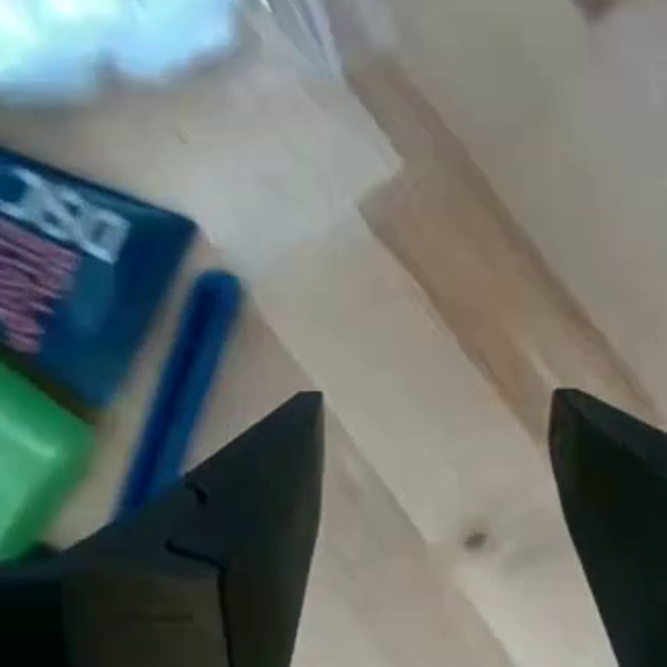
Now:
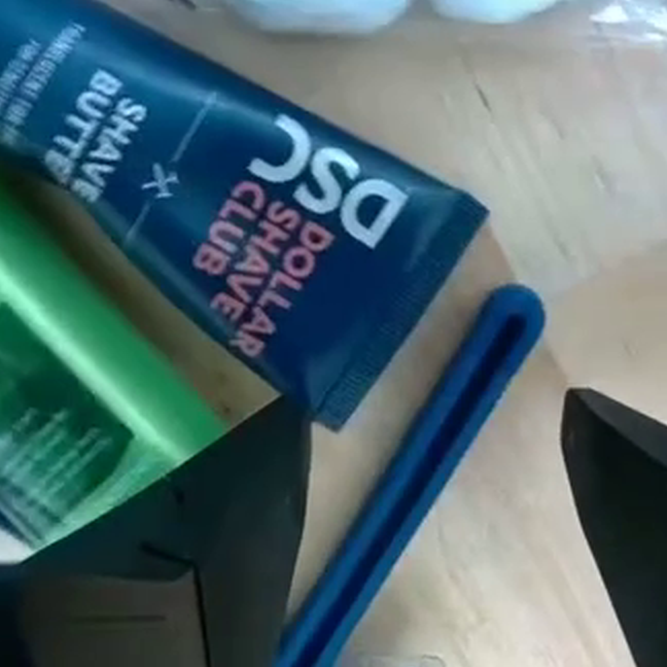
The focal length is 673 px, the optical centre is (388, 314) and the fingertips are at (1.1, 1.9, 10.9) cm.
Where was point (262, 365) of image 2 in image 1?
[36, 358]
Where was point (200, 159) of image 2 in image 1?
out of view
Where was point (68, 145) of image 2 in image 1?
out of view
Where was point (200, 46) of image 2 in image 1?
out of view
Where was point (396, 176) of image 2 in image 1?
[118, 206]
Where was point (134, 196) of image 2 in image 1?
out of view
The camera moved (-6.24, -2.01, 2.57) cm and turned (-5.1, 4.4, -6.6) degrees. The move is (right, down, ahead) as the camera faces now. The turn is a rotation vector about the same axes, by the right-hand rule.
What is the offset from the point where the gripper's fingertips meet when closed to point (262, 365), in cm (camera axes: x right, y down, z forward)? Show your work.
In image 1: (36, 358)
Lens distortion: small
Without the rotation = (36, 358) rotated by (5.1, -4.4, 6.6) degrees = (-32, 253)
Parallax in x = -32 − 262 = -294 px
Pixels from centre = -32 − 388 = -420 px
Depth = (focal length × move right − pixels from centre × move ahead) ÷ parallax = (673 × (-6.24) − (-420) × 2.57) ÷ (-294) = (-4199.52 − (-1079.4)) ÷ (-294) = -3120.12 ÷ (-294) = 10.6 cm
Right of the camera = (x − centre x) × depth ÷ focal length = (262 − 388) × 10.6 ÷ 673 = -2.0 cm
Down from the camera = (y − centre y) × depth ÷ focal length = (365 − 314) × 10.6 ÷ 673 = 0.8 cm
Offset = (right, down, depth) − fingertips = (-2.0, 0.8, 10.6) − (1.1, 1.9, 10.9) = (-3.1, -1.1, -0.3) cm
Between the fingers? maybe
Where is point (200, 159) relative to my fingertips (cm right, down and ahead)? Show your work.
In image 1: out of view, so can't triangulate
Depth ≈ 9.4 cm
Right of the camera = (x − centre x) × depth ÷ focal length = (200 − 388) × 9.4 ÷ 673 = -2.6 cm
Down from the camera = (y − centre y) × depth ÷ focal length = (159 − 314) × 9.4 ÷ 673 = -2.2 cm
Offset = (right, down, depth) − fingertips = (-2.6, -2.2, 9.4) − (1.1, 1.9, 10.9) = (-3.7, -4.1, -1.5) cm
Between the fingers? no
